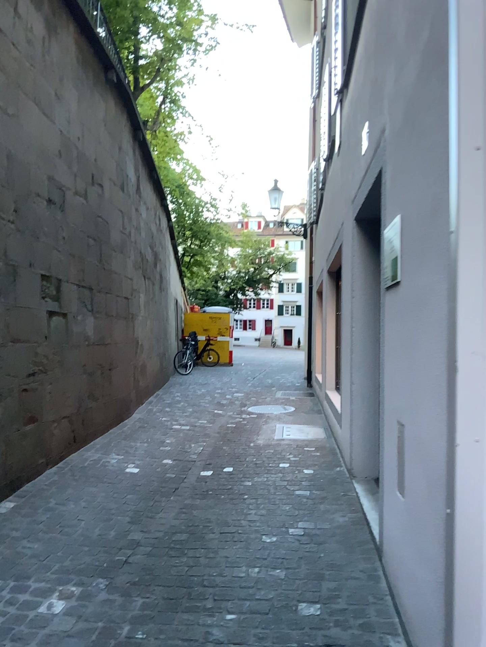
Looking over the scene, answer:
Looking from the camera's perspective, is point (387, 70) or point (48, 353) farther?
point (48, 353)

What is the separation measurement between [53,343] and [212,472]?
1.79 m

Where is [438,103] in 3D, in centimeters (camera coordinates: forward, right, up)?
(173, 64, 69)

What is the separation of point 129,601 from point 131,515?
1.03m

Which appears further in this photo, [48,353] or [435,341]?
[48,353]

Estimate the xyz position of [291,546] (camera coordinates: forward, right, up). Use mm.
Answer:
(2998, 276, -1289)

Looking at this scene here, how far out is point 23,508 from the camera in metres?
3.53

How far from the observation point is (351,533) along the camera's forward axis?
315 centimetres

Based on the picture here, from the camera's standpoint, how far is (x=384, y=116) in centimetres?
268

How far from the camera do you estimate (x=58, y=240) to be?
16.3 feet

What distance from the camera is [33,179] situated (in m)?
4.41

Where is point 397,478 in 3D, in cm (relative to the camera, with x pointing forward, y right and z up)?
(230, 67, -69)

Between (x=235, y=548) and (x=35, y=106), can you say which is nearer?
(x=235, y=548)

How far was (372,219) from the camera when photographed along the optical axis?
371cm

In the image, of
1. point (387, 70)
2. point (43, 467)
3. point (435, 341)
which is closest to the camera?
point (435, 341)

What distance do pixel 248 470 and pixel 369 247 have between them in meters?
2.07

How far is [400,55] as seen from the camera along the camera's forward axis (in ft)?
7.45

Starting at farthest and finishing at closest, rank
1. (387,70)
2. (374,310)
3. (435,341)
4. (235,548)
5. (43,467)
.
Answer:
(43,467), (374,310), (235,548), (387,70), (435,341)

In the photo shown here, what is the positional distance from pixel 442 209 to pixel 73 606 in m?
2.29

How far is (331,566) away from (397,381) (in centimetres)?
111

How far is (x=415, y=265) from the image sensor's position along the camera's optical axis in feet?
6.70

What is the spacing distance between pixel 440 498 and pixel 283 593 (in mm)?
1216

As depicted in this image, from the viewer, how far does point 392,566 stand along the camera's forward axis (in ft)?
7.85
